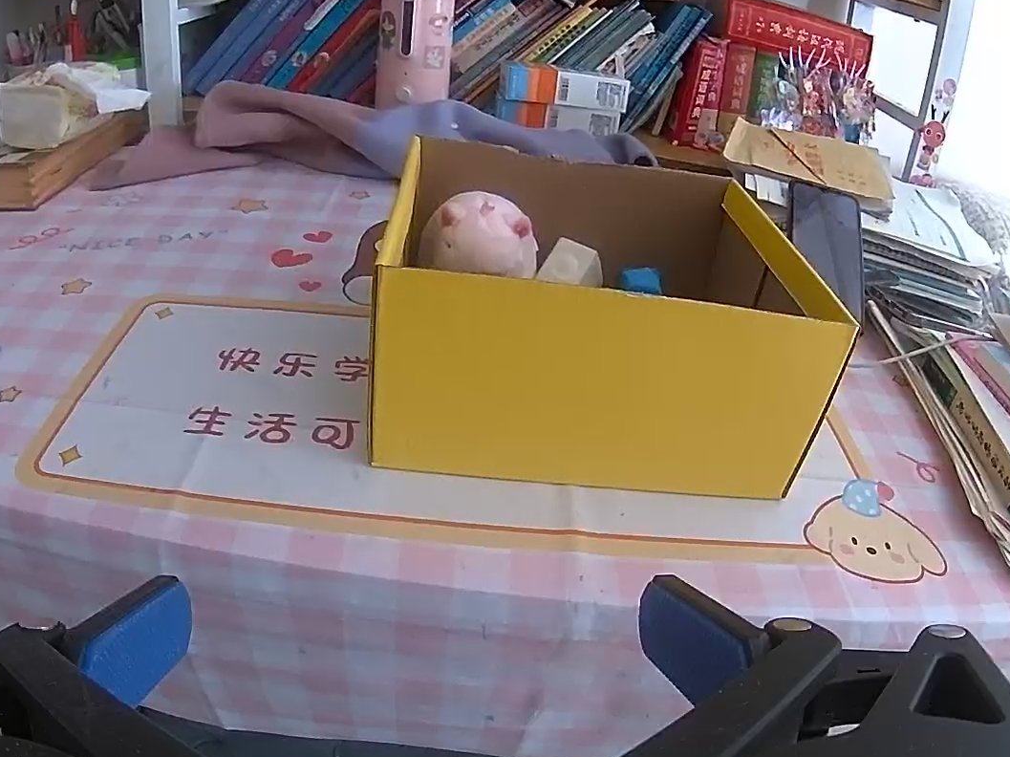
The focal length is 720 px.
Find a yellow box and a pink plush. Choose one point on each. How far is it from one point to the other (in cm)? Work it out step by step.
Yellow box: pixel (709, 386), depth ≈ 33.1 cm
Pink plush: pixel (475, 231), depth ≈ 40.8 cm
Gap across the image ≈ 14.3 cm
Depth gap = 40.8 − 33.1 = 7.7 cm
Total distance = √(gap across the image² + depth gap²) = √(14.3² + 7.7²) = 16.2 cm
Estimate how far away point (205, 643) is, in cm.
37.5
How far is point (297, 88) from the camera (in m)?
0.836
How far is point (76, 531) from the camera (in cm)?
33.9
